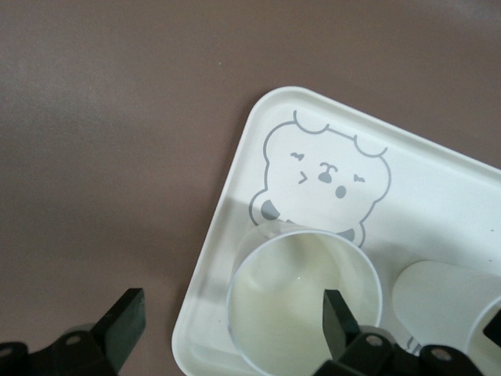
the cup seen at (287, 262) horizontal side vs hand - Right
